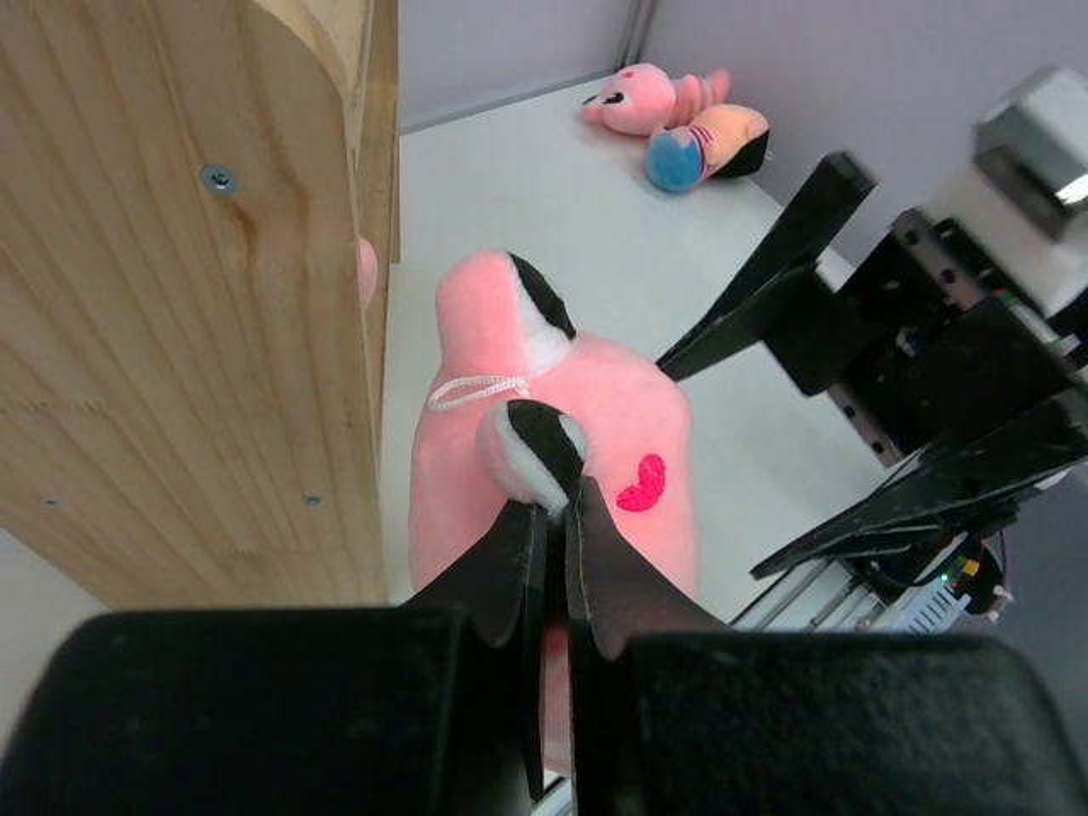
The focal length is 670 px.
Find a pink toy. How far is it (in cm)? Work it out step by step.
Position in the image: (640, 101)
Endpoints: (653, 129), (658, 69)
Span in the image = sqrt((658 - 653)**2 + (129 - 69)**2) = 60 px
True span ~ 7.9 cm
Depth = focal length * true span / span in the image = 670 * 7.9 / 60 = 88.2 cm
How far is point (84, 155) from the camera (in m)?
0.179
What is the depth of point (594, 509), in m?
0.118
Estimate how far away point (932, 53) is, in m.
0.749
